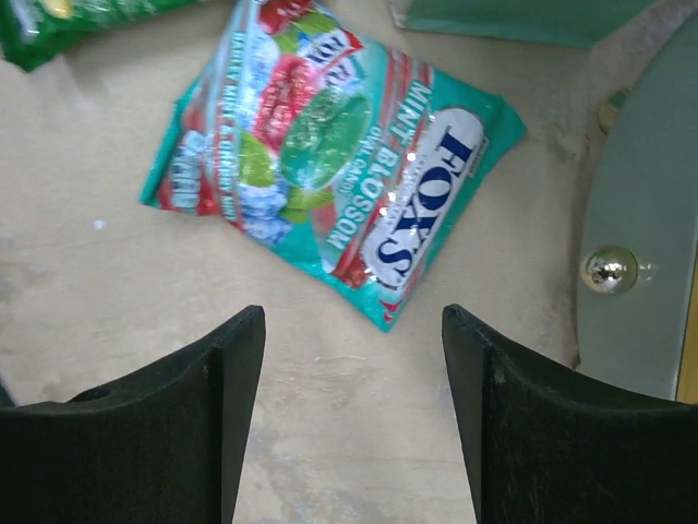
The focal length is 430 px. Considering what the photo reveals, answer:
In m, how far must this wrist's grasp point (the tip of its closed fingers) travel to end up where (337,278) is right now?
0.083

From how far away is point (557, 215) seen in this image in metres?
0.247

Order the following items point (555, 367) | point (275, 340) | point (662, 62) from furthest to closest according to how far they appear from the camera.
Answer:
point (275, 340) → point (662, 62) → point (555, 367)

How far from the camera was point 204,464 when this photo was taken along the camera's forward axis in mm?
91

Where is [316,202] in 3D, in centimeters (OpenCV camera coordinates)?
(-1.9, -3.1, 20.5)

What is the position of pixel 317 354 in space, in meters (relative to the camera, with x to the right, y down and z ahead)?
(-0.023, 0.052, 0.257)

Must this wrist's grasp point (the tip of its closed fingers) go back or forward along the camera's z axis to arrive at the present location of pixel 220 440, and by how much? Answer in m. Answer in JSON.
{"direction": "back", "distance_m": 0.049}

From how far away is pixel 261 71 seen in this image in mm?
191

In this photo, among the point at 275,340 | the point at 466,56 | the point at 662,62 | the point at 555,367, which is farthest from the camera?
the point at 275,340

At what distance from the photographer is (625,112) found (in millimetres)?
194

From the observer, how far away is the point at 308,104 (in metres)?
0.193

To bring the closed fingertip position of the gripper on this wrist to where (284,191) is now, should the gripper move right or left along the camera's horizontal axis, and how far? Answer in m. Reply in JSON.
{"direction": "left", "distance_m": 0.033}

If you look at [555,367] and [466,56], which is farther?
[466,56]

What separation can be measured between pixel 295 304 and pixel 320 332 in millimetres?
23

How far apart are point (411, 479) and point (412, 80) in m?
0.238

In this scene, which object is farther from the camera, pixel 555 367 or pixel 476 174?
pixel 476 174

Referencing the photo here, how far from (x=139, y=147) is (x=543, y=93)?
8.78 inches

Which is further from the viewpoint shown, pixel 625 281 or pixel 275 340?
pixel 275 340

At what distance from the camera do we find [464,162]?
212 mm

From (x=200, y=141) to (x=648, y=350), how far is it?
0.713 feet

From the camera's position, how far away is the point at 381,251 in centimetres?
21.4

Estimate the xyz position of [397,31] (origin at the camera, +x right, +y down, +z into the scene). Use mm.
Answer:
(22, -125, 224)

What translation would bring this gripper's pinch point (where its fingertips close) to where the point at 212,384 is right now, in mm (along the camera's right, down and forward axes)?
(-31, 10, -55)

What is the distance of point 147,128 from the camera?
22.8 centimetres

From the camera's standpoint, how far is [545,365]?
92 millimetres

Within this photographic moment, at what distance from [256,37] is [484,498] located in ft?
0.649

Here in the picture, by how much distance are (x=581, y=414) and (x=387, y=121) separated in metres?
0.166
